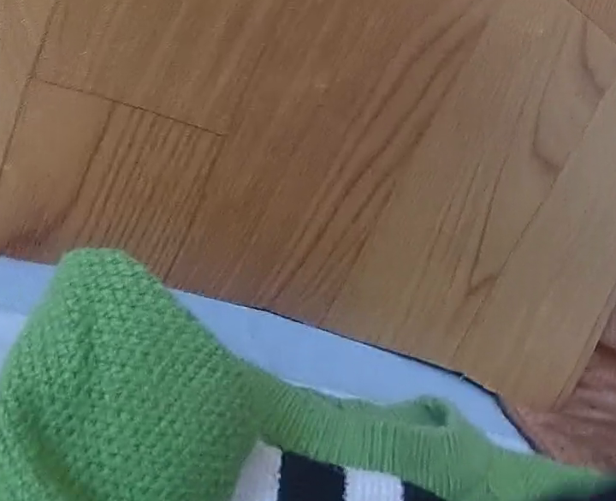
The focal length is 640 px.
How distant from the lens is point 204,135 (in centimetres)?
26.1

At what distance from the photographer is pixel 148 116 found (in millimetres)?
249

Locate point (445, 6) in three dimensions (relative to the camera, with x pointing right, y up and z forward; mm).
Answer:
(63, 111, 267)

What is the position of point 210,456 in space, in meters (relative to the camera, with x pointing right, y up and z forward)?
(-0.023, -0.049, 0.146)

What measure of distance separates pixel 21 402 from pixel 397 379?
0.22m

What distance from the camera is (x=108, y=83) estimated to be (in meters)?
0.24

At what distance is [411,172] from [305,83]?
6.9 centimetres

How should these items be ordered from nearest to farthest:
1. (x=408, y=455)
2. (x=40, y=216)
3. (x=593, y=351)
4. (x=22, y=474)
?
(x=22, y=474), (x=408, y=455), (x=40, y=216), (x=593, y=351)

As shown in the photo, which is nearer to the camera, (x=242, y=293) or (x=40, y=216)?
(x=40, y=216)

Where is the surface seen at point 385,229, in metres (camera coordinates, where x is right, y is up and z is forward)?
(0.038, 0.011, 0.310)

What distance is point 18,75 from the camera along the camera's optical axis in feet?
0.73

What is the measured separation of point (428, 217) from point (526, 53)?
3.83 inches

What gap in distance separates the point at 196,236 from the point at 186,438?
0.15m

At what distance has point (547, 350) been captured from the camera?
0.37m

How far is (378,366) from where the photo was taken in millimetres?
321

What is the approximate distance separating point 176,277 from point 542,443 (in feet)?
0.74

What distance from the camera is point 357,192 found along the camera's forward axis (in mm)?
296

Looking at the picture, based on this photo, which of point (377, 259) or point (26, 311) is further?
point (377, 259)

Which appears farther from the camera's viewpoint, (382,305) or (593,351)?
(593,351)

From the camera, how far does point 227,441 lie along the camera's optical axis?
5.99 inches

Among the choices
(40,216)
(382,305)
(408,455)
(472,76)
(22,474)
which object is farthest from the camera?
(382,305)

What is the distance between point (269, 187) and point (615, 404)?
12.10 inches

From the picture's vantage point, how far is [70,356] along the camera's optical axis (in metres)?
0.14
